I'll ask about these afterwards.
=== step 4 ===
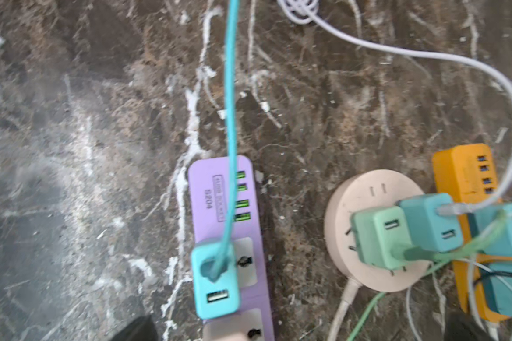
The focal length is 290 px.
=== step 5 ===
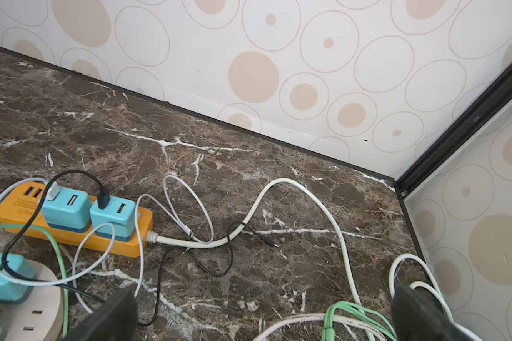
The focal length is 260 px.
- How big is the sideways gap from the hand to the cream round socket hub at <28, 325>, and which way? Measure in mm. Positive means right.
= -212
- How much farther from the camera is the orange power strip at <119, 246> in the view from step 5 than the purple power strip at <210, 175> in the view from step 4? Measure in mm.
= 79
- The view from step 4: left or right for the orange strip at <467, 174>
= right
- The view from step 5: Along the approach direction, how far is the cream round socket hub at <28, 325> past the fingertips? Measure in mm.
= 83
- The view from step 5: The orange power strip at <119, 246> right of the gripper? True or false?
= false
